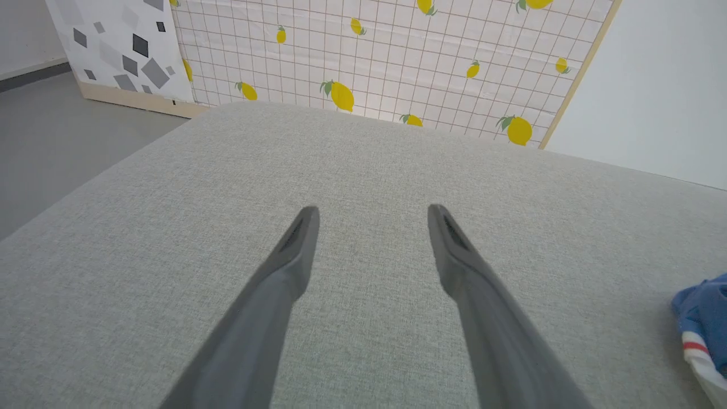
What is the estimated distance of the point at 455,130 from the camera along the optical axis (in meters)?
0.932

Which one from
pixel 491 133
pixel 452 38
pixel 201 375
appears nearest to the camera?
pixel 201 375

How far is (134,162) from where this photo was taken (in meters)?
0.294

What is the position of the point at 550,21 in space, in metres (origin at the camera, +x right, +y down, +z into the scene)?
(0.491, -0.456, 0.704)

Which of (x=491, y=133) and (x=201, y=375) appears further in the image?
(x=491, y=133)

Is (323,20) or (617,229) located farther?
(323,20)

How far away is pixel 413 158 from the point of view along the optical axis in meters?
0.330

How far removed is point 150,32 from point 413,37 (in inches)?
34.08

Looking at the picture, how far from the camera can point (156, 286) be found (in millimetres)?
181

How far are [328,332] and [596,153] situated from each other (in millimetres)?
1290

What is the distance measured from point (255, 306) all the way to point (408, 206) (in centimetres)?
20.4

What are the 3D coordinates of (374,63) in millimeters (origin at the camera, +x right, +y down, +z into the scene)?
(33, -402, 843)

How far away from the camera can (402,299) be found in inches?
7.40

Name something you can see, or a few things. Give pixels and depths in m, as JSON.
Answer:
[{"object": "lemon-print panel", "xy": [369, 57], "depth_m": 0.835}]

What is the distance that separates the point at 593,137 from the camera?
3.296 feet

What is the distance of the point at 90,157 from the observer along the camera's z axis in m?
0.865

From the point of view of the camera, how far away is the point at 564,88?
0.792 meters

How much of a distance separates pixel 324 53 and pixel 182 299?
0.842 metres
